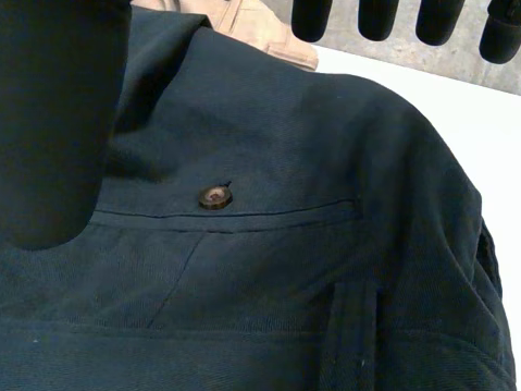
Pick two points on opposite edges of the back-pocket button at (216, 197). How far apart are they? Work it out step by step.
Real size ≈ 1.5 cm
Edges: (199, 203), (230, 193)
Size in pixels = sqrt((230 - 199)^2 + (203 - 193)^2) = 33 px
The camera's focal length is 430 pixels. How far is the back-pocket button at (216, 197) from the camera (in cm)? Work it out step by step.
Distance = focal length * real size / size in pixels = 430 * 1.5 / 33 = 19.5 cm
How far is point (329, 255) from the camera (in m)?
0.165
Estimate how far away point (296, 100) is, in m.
0.228
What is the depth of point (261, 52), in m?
0.264
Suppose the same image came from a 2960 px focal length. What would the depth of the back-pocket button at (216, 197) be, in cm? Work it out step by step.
Distance = focal length * real size / size in pixels = 2960 * 1.5 / 33 = 134.5 cm
